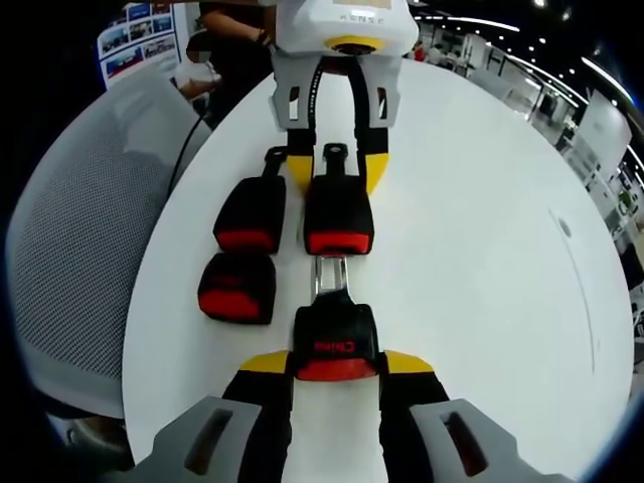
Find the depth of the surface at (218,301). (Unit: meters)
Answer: 0.128 meters
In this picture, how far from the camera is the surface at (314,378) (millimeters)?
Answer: 107 millimeters
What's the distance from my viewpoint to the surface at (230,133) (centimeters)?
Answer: 29.1 centimeters
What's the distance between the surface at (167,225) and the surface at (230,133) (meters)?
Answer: 0.194 meters
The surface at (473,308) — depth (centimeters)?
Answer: 14.7 centimeters
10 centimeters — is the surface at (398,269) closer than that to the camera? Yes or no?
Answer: no
